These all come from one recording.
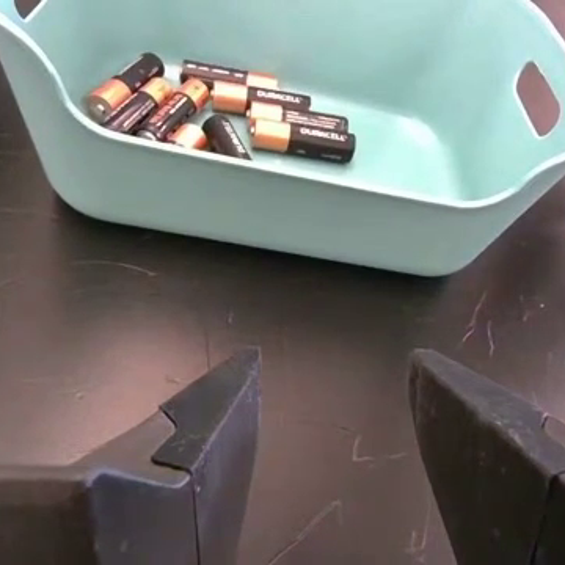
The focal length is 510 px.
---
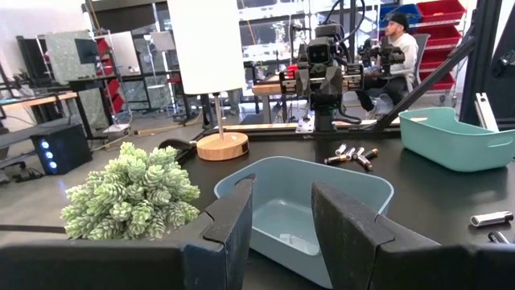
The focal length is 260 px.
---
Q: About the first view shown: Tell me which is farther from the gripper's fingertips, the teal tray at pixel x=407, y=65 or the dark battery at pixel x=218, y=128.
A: teal tray
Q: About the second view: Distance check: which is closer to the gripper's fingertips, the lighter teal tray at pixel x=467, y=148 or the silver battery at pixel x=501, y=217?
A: silver battery
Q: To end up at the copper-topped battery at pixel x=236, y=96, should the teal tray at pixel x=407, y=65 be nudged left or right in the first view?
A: left
